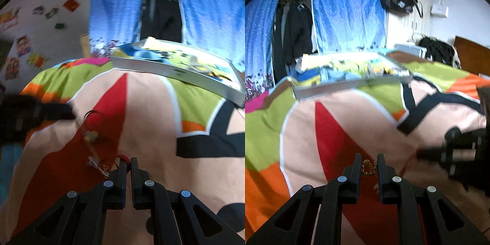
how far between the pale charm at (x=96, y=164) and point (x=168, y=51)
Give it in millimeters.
Around 429 mm.

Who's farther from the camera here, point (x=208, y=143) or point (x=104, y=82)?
Point (x=104, y=82).

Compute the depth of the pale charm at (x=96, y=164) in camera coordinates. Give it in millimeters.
Around 177 mm.

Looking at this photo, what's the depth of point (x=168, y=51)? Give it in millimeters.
Around 351 mm.

